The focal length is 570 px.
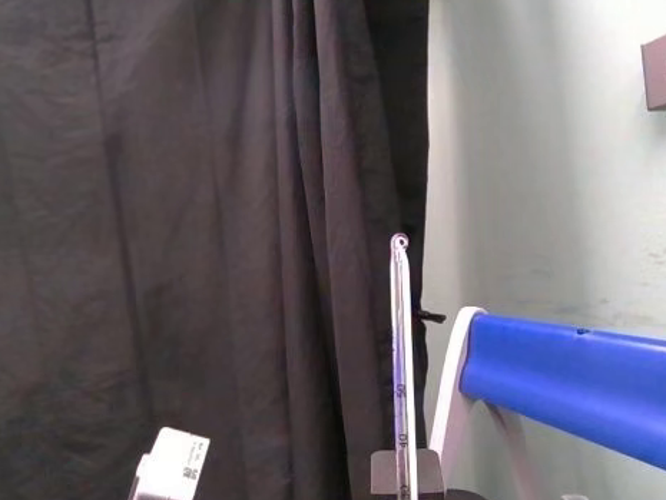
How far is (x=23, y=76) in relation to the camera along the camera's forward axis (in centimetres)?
109.3

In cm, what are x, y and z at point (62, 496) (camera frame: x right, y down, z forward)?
(-51.3, 47.0, 108.9)

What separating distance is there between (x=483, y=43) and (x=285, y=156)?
45.1 centimetres

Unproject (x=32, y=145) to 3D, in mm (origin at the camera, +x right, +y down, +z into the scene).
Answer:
(-560, -195, 1092)

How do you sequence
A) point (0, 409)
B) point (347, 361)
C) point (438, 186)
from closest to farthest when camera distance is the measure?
point (347, 361)
point (0, 409)
point (438, 186)

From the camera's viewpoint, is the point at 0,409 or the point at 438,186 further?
the point at 438,186

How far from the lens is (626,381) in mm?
325

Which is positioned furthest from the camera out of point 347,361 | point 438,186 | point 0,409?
point 438,186

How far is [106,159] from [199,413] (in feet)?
1.704

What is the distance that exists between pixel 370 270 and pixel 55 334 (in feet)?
2.080

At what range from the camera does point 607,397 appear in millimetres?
336

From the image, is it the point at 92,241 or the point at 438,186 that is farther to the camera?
the point at 438,186

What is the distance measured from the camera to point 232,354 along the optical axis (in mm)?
1110

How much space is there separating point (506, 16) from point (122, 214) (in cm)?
80.6

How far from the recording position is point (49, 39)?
1.099 metres

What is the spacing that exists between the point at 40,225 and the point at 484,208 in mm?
855

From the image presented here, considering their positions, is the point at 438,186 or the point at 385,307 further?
the point at 438,186

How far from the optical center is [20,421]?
1.083 metres

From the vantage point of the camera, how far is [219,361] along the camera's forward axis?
1114mm

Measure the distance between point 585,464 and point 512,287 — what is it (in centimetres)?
33.8

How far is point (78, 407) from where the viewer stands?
43.06 inches

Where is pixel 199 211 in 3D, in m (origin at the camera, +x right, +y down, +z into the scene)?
(-0.258, -0.075, 1.121)

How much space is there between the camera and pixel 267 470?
3.460ft
